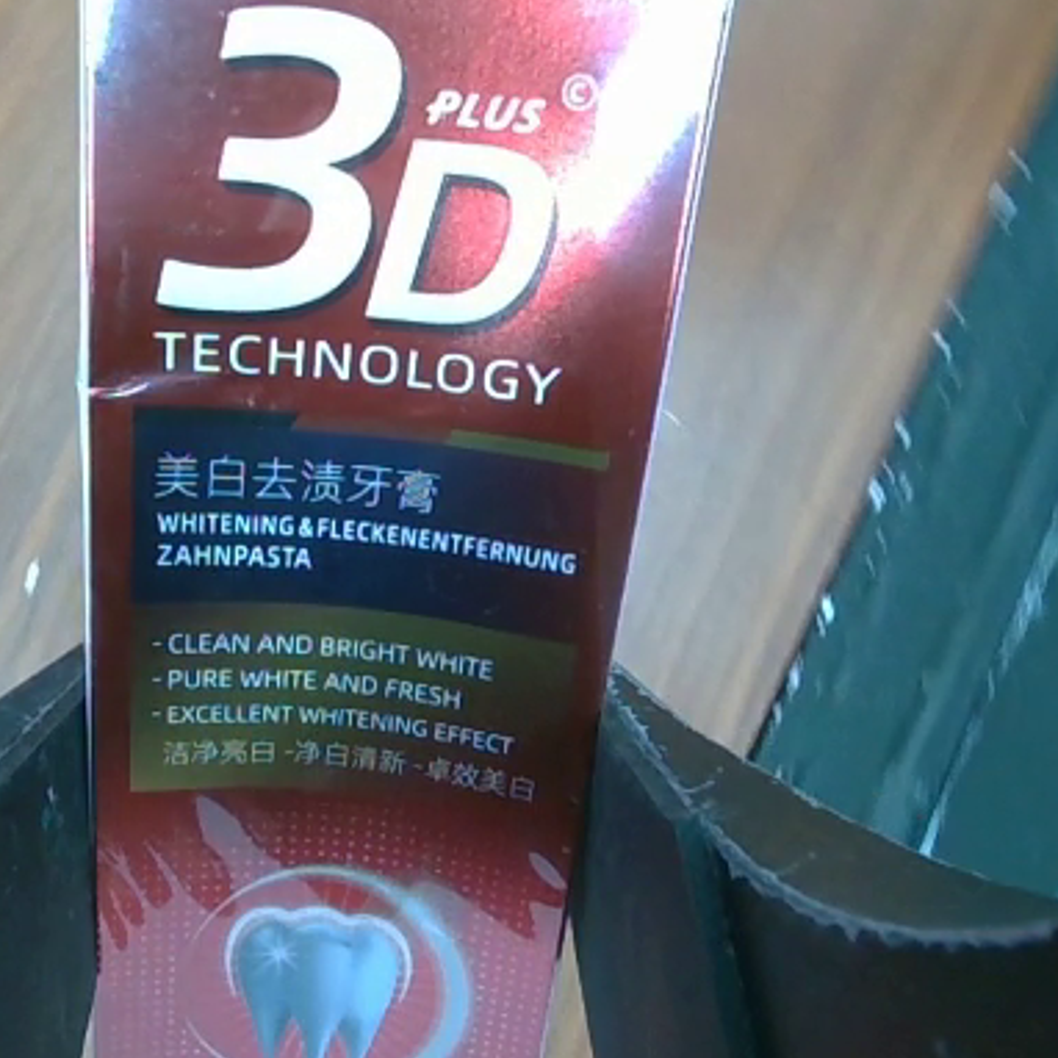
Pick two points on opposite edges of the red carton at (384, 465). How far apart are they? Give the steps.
True size ~ 5.5 cm
Opposite edges: (90, 465), (643, 465)
Size in pixels = 643 - 90 = 553 px
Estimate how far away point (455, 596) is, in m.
0.112
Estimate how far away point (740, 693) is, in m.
0.348
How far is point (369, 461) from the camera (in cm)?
10.8
